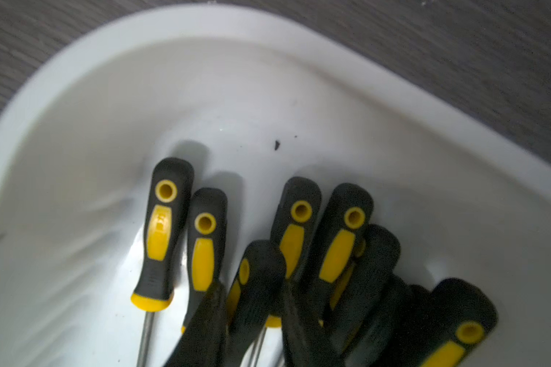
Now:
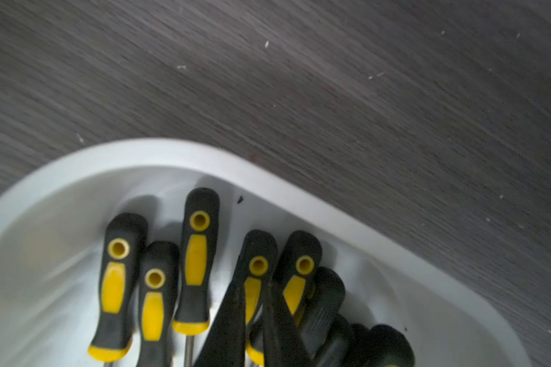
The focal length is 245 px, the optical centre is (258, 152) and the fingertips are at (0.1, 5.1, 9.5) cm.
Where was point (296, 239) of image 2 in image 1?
[343, 190]
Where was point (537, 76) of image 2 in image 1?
out of view
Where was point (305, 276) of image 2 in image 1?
[354, 231]
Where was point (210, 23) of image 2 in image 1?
out of view
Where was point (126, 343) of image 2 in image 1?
[168, 295]
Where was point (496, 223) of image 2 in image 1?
out of view
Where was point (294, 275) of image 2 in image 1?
[342, 229]
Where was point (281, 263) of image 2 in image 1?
[326, 215]
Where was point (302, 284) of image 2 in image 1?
[351, 239]
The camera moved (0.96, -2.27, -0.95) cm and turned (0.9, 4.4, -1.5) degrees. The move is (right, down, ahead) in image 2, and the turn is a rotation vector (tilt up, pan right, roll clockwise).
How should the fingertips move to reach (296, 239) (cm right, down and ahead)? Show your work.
Match in image 1: (343, 190)
Lens distortion: small, but non-square pixels can throw off triangulation
Estimated depth ~ 11.5 cm
Right of the camera ~ 1.8 cm
Down from the camera ~ 3.8 cm
Offset = (right, down, depth) - fingertips = (1.8, 3.8, 11.5) - (0.1, 5.1, 9.5) = (1.7, -1.3, 2.0) cm
Between the fingers? no
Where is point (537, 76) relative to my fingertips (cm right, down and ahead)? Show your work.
Match in image 1: out of view, so can't triangulate
Estimated depth ~ 13.2 cm
Right of the camera ~ 15.1 cm
Down from the camera ~ -3.9 cm
Offset = (right, down, depth) - fingertips = (15.1, -3.9, 13.2) - (0.1, 5.1, 9.5) = (15.0, -9.0, 3.7) cm
Between the fingers? no
